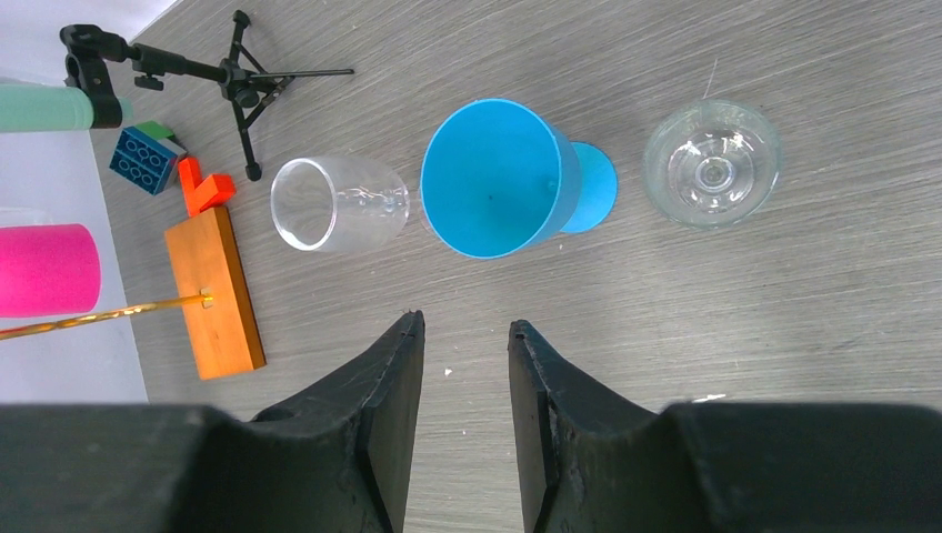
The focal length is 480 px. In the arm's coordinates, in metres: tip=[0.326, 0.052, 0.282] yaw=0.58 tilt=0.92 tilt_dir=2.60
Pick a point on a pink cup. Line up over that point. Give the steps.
Pink cup: pixel (50, 269)
Going straight down, the gripper lands at: (636, 266)
Error right in the image ≈ -0.428 m
Error up in the image ≈ -0.008 m
Image right, in the arm's axes = (cos(yaw), sin(yaw)) = (cos(0.58), sin(0.58)) = (0.836, 0.548)
Image up, in the arm's axes = (-sin(yaw), cos(yaw)) = (-0.548, 0.836)
Move = error right × image right + error up × image up = -0.428 × (0.836, 0.548) + (-0.008) × (-0.548, 0.836) = (-0.353, -0.241) m
Target = tip + move = (0.326, 0.052) + (-0.353, -0.241) = (-0.027, -0.189) m
Length of the move = √((-0.353)² + (-0.241)²) = 0.427 m
Lined up to begin with (within 0.02 m)? 0.427 ≥ 0.02, so no
